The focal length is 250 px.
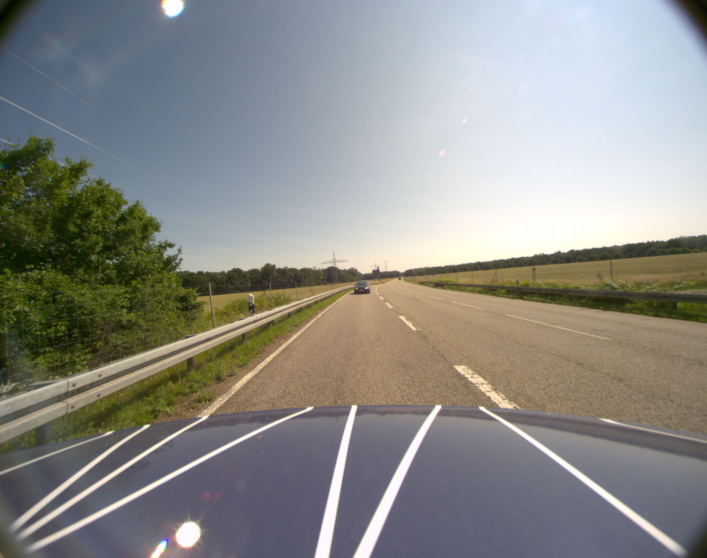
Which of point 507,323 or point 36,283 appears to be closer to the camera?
point 36,283

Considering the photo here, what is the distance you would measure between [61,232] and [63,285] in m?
1.19

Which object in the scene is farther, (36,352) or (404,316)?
(404,316)

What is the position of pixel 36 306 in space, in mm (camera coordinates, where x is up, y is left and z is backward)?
(-526, 6638, -5176)

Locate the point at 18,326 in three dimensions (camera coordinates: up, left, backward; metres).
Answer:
(-0.78, 5.89, -4.35)

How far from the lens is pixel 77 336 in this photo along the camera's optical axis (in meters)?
5.43

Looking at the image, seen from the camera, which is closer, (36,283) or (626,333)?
(36,283)

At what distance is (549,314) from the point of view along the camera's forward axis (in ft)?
34.5

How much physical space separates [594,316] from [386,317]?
312 inches

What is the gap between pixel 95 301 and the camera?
5.66m

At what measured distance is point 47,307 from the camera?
4893 millimetres

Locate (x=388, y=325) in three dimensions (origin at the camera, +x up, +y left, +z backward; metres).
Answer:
(-1.57, -1.20, -8.87)

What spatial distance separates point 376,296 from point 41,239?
807 inches

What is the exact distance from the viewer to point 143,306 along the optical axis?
666 cm

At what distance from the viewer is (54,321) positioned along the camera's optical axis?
16.0 feet

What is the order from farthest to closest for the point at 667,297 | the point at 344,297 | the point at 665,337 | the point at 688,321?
the point at 344,297 → the point at 667,297 → the point at 688,321 → the point at 665,337

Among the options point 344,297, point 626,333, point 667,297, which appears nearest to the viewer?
point 626,333

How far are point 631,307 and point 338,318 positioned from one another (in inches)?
470

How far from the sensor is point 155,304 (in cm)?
706

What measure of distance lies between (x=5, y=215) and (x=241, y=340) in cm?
633

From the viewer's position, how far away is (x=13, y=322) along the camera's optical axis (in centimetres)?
428

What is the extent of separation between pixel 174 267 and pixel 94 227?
2457mm

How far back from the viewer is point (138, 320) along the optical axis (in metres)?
6.19
